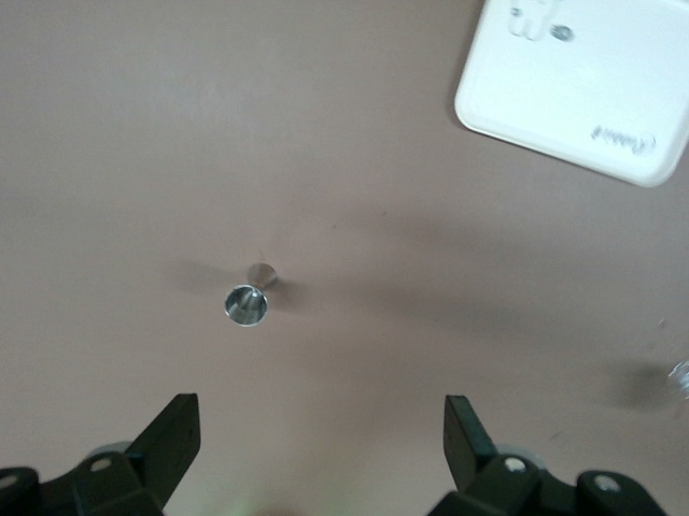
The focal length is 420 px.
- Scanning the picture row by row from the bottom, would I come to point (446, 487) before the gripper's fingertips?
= yes
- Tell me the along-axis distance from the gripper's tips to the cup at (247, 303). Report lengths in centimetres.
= 31.1
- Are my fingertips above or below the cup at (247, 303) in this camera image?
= below
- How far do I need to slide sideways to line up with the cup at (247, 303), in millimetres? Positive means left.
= 105
